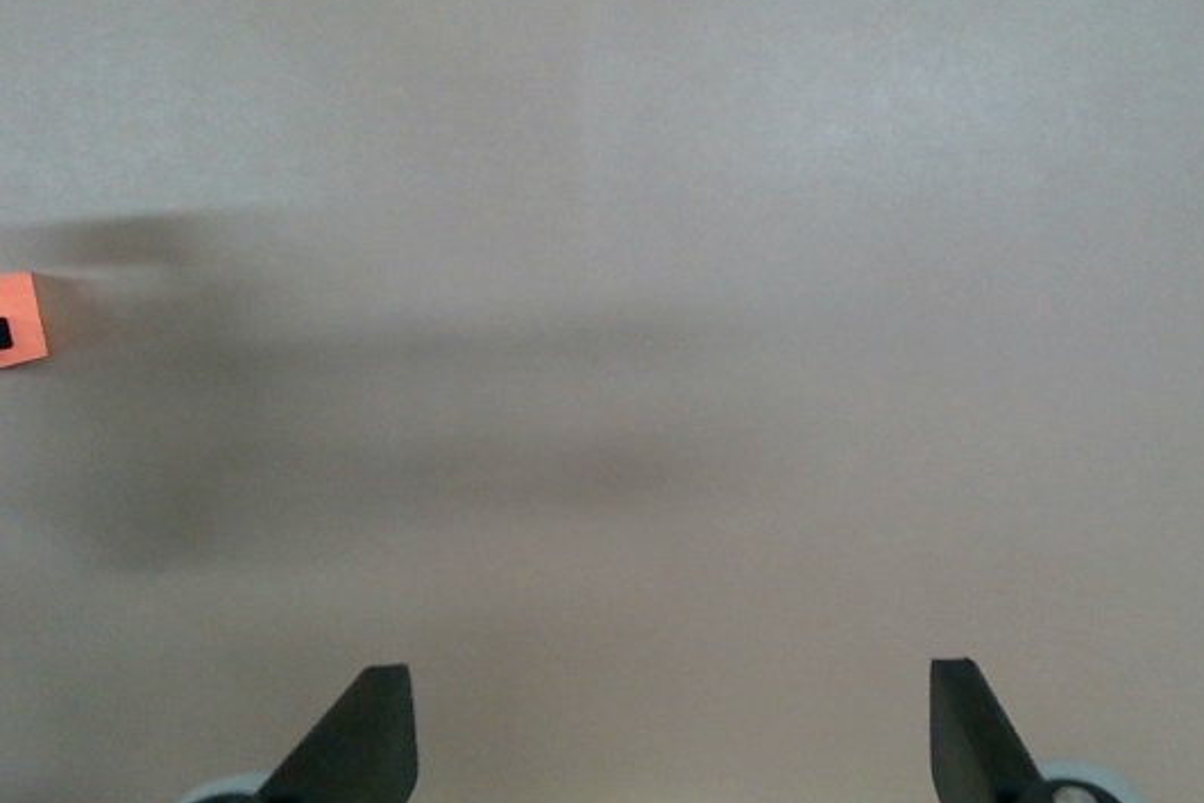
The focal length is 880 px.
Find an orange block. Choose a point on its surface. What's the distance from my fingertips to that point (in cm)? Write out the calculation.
Where the fingertips would meet: at (673, 674), depth ≈ 16.4 cm
Orange block: at (19, 311), depth ≈ 59.7 cm
Ahead = object depth - fingertip depth = 59.7 - 16.4 = 43.3 cm
Right of the fingertips ≈ -47.8 cm
Down from the fingertips ≈ -8.9 cm
Straight-line distance = √(ahead² + right² + down²) = √(43.3² + (-47.8)² + (-8.9)²) = 65.1 cm
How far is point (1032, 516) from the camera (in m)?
0.629
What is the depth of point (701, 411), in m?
0.620
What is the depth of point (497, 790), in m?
0.680
